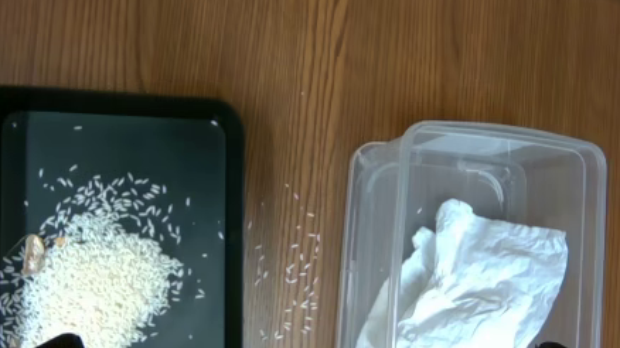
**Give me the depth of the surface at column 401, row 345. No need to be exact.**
379 mm

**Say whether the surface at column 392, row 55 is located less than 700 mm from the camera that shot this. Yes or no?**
yes

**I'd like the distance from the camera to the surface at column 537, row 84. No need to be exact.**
492 mm

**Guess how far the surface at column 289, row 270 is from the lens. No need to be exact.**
401 mm

